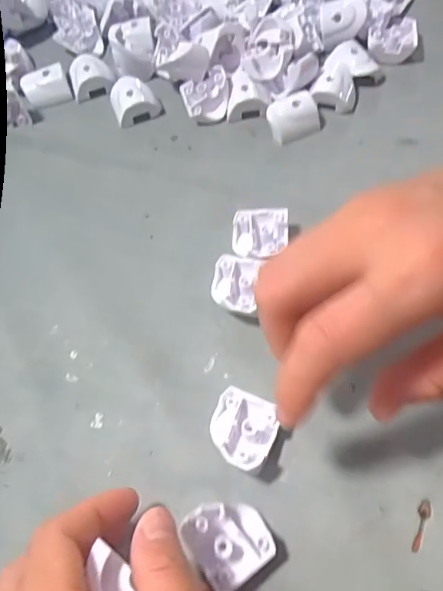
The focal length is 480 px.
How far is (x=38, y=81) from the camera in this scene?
33.3cm

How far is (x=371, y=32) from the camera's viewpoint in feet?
1.060

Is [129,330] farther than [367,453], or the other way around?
[129,330]

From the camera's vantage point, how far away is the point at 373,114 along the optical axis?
31.4 cm

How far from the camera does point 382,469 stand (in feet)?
0.706

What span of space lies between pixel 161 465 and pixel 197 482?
0.019m

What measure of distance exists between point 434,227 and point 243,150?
0.185 meters

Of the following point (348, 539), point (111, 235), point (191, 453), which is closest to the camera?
point (348, 539)

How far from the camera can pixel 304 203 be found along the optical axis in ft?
0.947

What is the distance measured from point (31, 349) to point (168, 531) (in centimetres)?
13.1

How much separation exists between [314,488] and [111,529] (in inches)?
3.52

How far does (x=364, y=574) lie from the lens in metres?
0.198

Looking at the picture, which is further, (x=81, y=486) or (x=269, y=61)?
(x=269, y=61)

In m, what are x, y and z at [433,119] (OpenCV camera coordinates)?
(0.138, -0.115, 0.311)

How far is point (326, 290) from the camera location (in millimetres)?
162

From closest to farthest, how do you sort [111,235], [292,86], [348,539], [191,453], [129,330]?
[348,539] < [191,453] < [129,330] < [111,235] < [292,86]

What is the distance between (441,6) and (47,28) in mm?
304

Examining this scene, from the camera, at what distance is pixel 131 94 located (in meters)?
0.318

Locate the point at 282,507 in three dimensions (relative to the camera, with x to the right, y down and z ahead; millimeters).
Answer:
(27, 94, 213)

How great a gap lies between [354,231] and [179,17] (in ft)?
0.857

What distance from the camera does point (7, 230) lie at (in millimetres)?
295

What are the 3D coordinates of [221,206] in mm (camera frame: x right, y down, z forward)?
(0, -55, 292)

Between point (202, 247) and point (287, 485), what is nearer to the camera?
point (287, 485)
